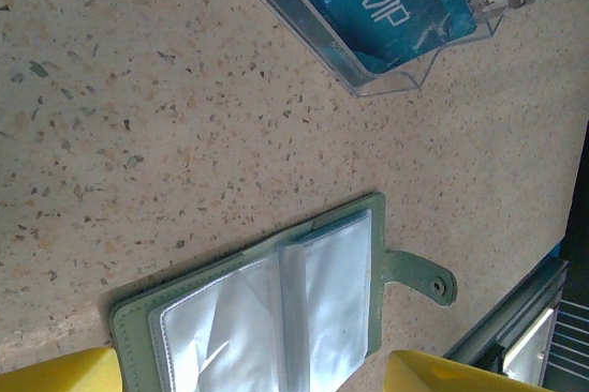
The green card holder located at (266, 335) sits 9.6cm from the gripper's fingertips.
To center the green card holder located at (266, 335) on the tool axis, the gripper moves 0.7cm right and 5.9cm down.
